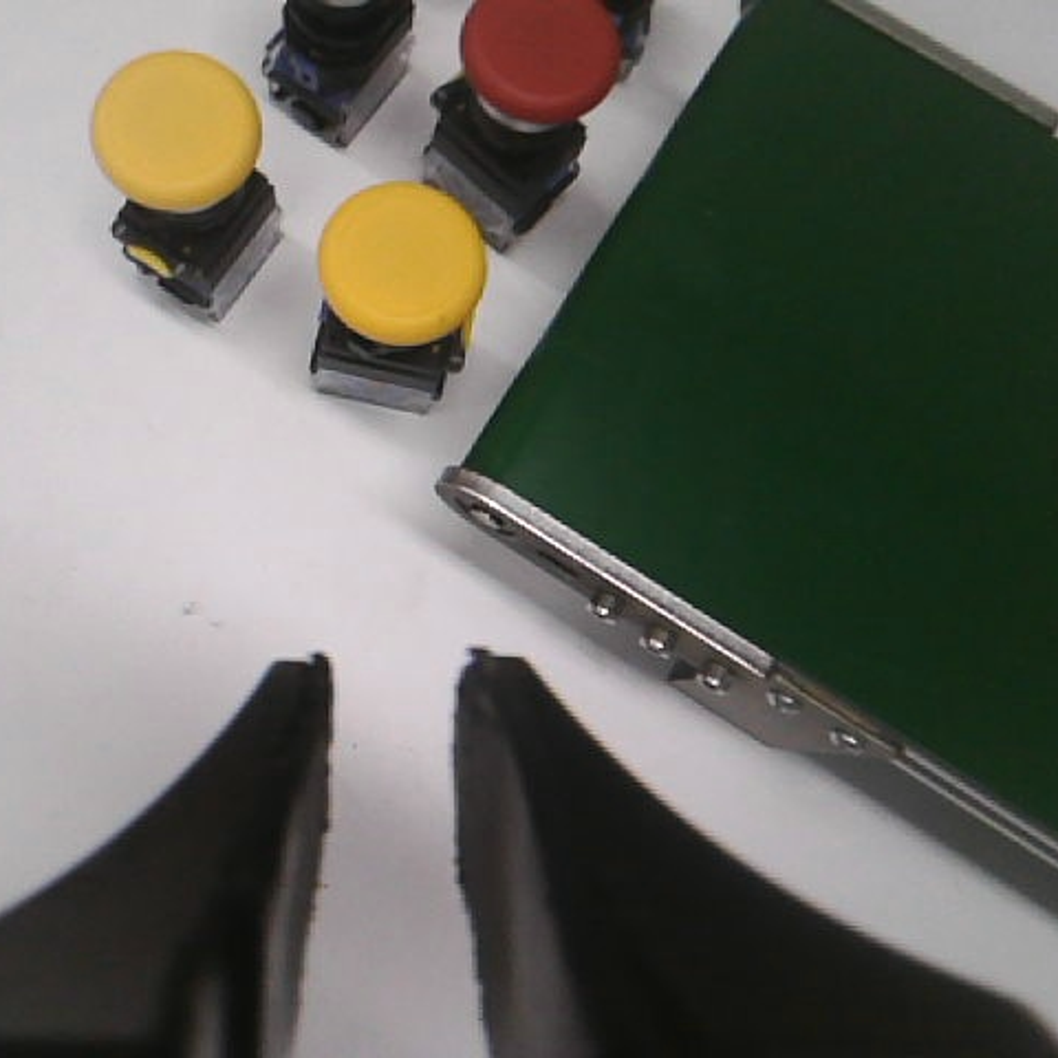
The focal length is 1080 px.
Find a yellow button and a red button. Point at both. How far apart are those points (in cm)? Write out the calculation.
Yellow button: at (177, 126), depth ≈ 24.4 cm
Red button: at (538, 56), depth ≈ 25.5 cm
Gap across the image ≈ 8.5 cm
Depth gap = 25.5 − 24.4 = 1.1 cm
Total distance = √(gap across the image² + depth gap²) = √(8.5² + 1.1²) = 8.6 cm
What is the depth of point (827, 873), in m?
0.297
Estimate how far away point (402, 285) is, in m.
0.240
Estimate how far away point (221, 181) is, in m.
0.243
